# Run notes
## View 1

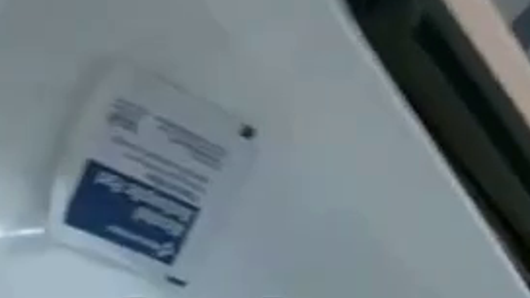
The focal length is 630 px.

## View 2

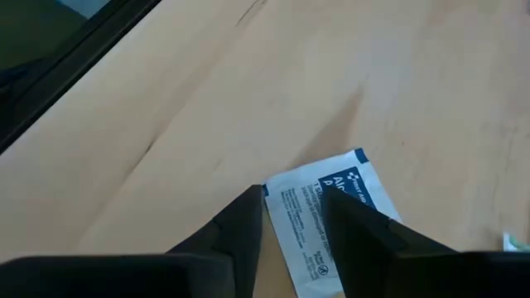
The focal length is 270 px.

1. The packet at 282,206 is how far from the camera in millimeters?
106 mm or so.
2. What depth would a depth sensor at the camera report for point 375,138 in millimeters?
Roughly 122 mm from the viewpoint.
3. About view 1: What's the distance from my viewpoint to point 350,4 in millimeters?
It's roughly 175 mm from the lens.
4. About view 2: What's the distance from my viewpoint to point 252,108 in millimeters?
Its depth is about 123 mm.
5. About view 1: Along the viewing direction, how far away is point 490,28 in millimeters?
That's 202 mm.
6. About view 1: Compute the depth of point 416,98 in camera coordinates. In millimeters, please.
Estimated at 192 mm.
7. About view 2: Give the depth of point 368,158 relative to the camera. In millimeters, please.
Roughly 118 mm.
